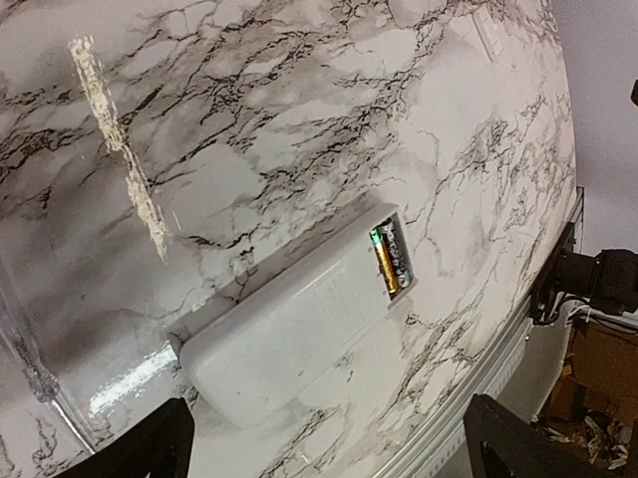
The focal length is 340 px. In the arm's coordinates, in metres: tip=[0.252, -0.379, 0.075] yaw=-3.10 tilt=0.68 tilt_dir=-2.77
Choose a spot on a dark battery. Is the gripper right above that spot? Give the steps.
Dark battery: at (389, 229)
Going straight down, the gripper lands at: (255, 356)
Error right in the picture ≈ 0.081 m
Error up in the picture ≈ 0.043 m
Picture right, in the arm's axes = (cos(yaw), sin(yaw)) = (cos(-3.10), sin(-3.10)) = (-0.999, -0.042)
Picture up, in the arm's axes = (-sin(yaw), cos(yaw)) = (0.042, -0.999)
Move = error right × picture right + error up × picture up = 0.081 × (-0.999, -0.042) + 0.043 × (0.042, -0.999) = (-0.079, -0.046) m
New position = tip + move = (0.252, -0.379) + (-0.079, -0.046) = (0.173, -0.425) m
Length of the move = √((-0.079)² + (-0.046)²) = 0.091 m
Lined up (within 0.02 m)? 0.091 ≥ 0.02, so no
